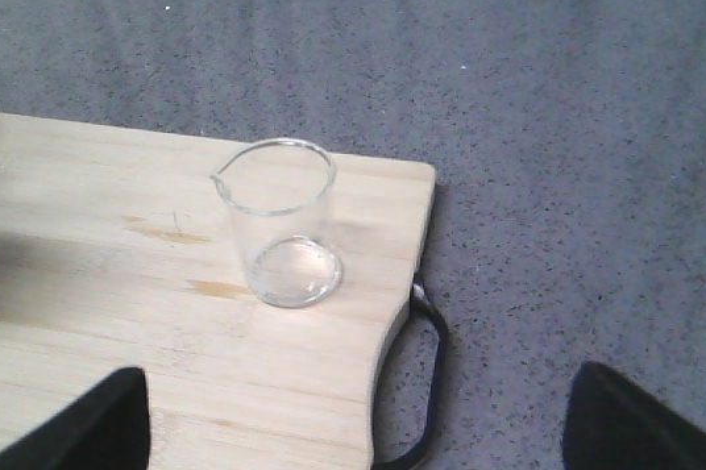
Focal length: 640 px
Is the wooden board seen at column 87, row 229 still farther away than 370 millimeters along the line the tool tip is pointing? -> no
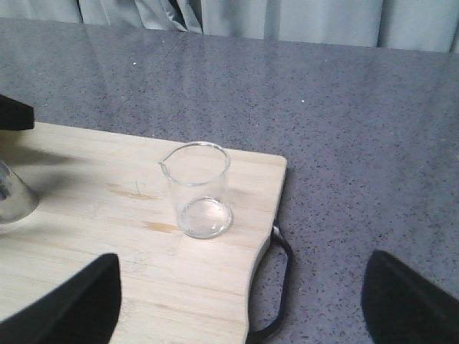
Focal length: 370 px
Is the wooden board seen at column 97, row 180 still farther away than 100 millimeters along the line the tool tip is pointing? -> yes
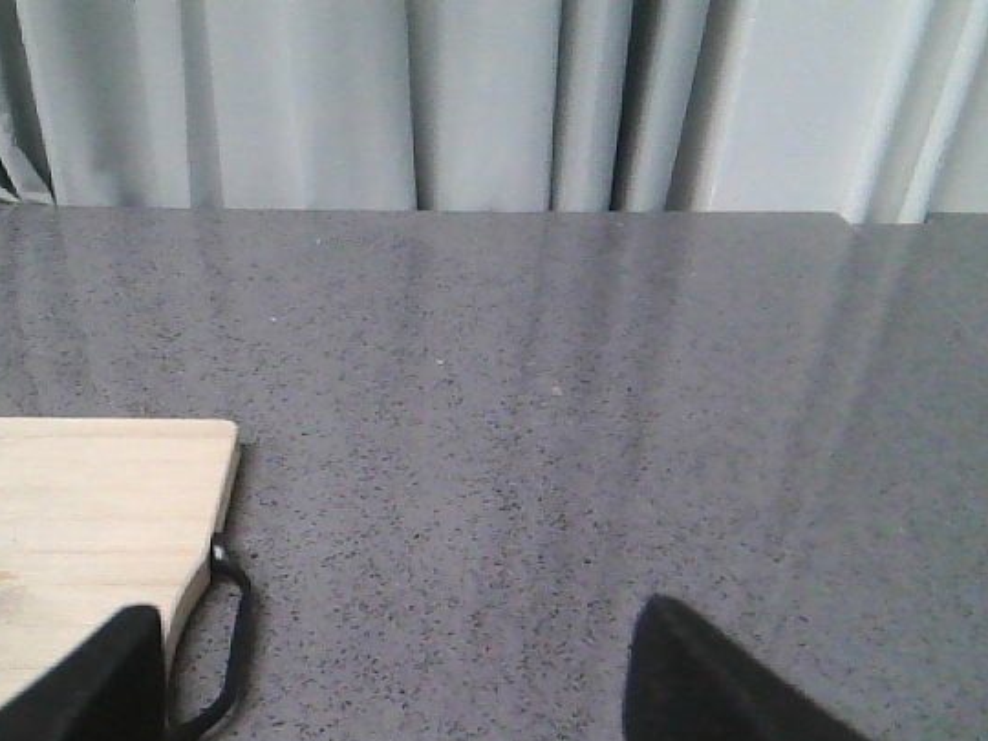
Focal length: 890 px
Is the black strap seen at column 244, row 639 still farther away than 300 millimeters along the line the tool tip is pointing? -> no
